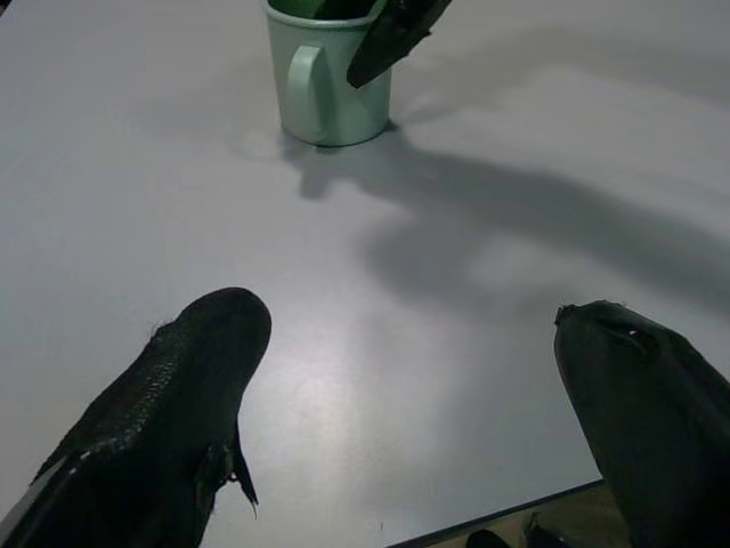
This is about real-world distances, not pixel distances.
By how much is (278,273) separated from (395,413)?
3.59 inches

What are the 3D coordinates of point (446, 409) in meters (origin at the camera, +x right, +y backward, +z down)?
(0.032, -0.190, 0.056)

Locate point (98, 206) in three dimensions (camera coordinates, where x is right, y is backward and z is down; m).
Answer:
(-0.151, -0.258, -0.037)

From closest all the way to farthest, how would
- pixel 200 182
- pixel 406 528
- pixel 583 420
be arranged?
pixel 583 420, pixel 406 528, pixel 200 182

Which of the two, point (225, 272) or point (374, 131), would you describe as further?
point (374, 131)

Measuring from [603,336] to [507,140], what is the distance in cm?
24.8

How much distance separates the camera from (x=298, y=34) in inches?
9.76

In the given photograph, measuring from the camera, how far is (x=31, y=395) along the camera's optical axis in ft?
0.613

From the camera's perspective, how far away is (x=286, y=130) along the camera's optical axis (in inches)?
11.94

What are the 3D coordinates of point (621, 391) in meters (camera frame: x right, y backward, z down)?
(0.042, -0.078, 0.020)

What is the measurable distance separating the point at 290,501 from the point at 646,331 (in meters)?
0.138

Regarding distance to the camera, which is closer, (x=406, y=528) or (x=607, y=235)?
(x=406, y=528)

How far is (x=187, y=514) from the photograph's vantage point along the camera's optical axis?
6.6cm

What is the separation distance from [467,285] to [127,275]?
16.7cm

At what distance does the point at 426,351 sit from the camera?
208 millimetres

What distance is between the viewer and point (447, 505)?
167 millimetres

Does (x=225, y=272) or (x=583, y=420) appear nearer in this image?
(x=583, y=420)

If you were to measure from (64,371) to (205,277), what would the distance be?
71 millimetres

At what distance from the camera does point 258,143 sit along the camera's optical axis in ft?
0.966

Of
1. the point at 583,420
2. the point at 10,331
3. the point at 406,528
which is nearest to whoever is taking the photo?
the point at 583,420

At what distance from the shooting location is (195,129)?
0.302 metres

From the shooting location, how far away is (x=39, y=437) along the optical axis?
175 mm

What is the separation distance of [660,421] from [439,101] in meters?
0.298
